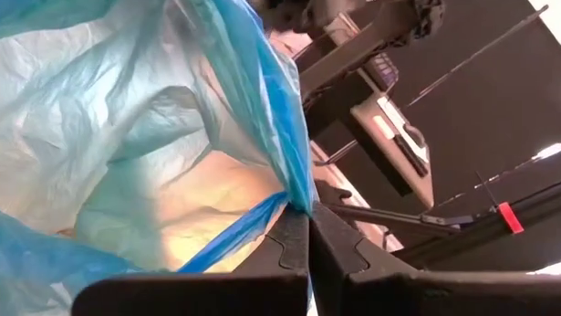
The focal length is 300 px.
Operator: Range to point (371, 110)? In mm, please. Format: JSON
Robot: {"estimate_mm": 913}
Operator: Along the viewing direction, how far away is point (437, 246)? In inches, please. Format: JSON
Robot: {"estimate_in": 19.6}
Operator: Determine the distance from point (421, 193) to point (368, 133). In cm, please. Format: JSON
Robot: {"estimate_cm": 21.5}
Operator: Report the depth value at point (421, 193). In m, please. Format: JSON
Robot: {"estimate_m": 0.797}
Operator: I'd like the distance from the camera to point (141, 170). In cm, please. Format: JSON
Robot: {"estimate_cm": 19.3}
